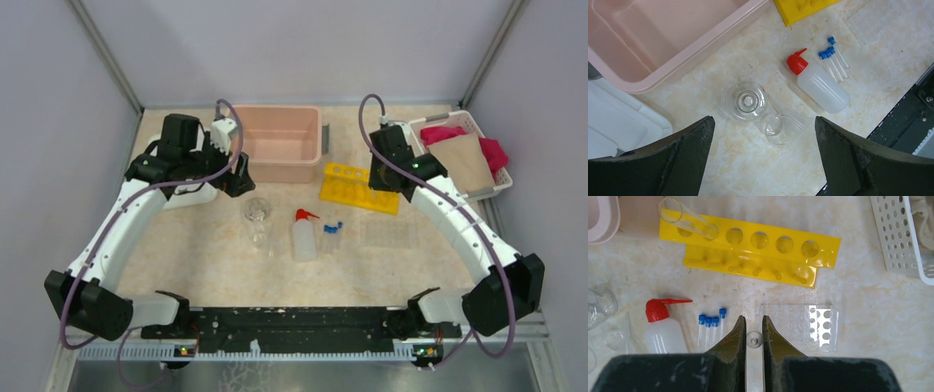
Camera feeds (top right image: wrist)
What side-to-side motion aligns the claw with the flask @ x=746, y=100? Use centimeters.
Left 2.9 centimeters

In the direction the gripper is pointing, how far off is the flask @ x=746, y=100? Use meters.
0.107 meters

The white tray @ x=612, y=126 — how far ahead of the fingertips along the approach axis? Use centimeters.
8.6 centimeters

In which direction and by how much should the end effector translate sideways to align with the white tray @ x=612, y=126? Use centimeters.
Left 28.1 centimeters

